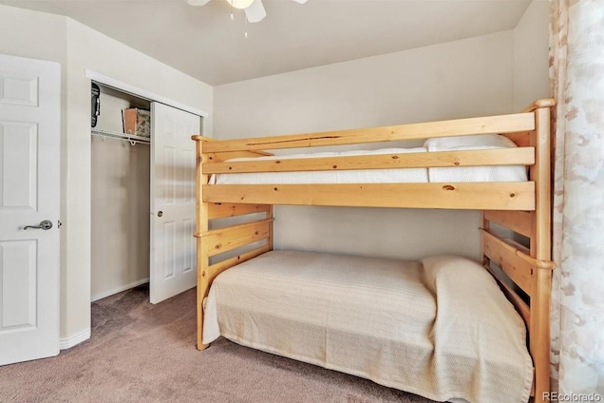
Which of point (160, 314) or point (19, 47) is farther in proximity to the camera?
point (160, 314)

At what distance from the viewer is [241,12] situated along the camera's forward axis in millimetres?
1828

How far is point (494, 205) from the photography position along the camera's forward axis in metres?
1.19

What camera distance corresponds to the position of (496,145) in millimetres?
1388

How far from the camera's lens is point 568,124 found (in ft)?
3.20

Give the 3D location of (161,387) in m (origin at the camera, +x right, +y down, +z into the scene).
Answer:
(-0.81, 1.07, 1.46)

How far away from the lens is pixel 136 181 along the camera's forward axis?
301 cm

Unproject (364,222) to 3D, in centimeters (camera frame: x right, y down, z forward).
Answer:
(60, 21, 244)

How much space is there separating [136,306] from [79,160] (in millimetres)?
1457

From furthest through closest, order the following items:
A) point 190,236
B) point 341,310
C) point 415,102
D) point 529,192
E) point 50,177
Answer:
point 190,236 > point 415,102 > point 50,177 > point 341,310 > point 529,192

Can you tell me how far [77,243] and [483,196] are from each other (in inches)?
106

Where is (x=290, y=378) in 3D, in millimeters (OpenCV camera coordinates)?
(-73, 1074, 1538)

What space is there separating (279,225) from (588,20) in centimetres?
243

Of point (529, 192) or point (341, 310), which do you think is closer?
point (529, 192)

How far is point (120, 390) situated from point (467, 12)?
3.28m

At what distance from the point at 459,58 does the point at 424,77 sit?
29 centimetres

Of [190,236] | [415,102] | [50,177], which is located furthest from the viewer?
[190,236]

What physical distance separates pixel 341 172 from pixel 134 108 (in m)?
2.50

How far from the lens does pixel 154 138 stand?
2.51 meters

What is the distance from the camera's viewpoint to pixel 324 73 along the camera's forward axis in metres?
2.60

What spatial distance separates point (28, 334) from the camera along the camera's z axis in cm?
169

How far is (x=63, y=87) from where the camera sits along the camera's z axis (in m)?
1.82

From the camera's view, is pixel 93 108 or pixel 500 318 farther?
pixel 93 108
